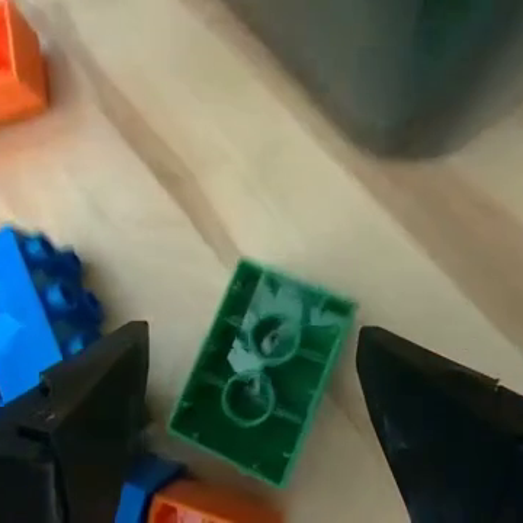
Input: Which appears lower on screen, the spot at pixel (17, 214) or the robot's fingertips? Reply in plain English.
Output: The robot's fingertips are lower in the 2D image.
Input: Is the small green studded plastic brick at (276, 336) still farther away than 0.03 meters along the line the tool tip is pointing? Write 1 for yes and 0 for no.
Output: 0
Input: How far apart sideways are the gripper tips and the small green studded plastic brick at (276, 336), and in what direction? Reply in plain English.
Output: Around 0.005 meters to the right.
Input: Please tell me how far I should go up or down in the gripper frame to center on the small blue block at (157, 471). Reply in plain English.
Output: About 0.041 meters down.
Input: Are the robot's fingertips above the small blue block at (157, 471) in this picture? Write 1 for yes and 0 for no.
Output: 1.
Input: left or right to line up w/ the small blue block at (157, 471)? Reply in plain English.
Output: Going by the photo, left.
